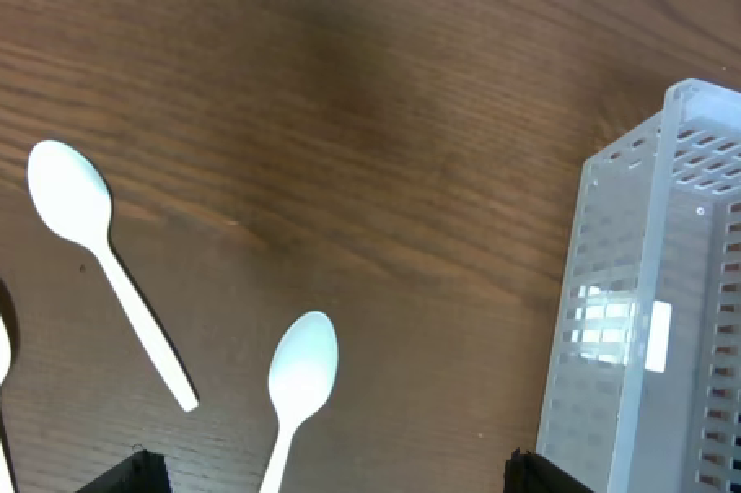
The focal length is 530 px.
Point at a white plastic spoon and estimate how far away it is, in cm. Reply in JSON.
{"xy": [64, 181], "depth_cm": 28.9}
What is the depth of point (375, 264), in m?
0.318
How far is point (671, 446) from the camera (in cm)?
33.8
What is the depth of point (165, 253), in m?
0.298
